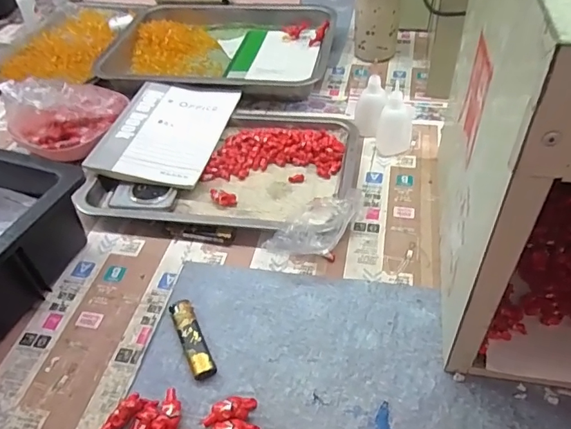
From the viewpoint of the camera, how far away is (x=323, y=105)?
68.0 cm

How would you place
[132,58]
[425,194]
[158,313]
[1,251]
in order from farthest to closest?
[132,58] → [425,194] → [158,313] → [1,251]

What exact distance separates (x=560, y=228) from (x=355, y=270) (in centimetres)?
20.2

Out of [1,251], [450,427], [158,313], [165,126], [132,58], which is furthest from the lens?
[132,58]

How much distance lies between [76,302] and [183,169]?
0.19 metres

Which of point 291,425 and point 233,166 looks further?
point 233,166

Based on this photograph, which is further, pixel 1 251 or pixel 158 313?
pixel 158 313

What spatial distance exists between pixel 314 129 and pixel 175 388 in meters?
0.37

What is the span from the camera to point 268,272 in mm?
478

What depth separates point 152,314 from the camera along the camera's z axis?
450mm

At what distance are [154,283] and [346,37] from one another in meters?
0.55

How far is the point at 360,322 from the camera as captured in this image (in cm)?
42.5

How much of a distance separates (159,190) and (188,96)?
0.580 ft

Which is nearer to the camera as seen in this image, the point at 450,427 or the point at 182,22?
the point at 450,427

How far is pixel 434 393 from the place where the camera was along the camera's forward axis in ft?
1.23

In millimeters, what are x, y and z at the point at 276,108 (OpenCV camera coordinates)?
(-13, -153, 685)

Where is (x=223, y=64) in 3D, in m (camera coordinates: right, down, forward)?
(-0.101, -0.245, 0.782)

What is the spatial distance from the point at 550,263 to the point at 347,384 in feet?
0.72

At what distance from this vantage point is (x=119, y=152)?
0.58m

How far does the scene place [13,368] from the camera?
0.42 m

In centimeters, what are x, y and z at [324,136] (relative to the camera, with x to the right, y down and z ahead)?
(4.9, -9.9, 60.1)

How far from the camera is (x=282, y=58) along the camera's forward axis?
29.99 inches

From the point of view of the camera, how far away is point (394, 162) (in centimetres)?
58.5
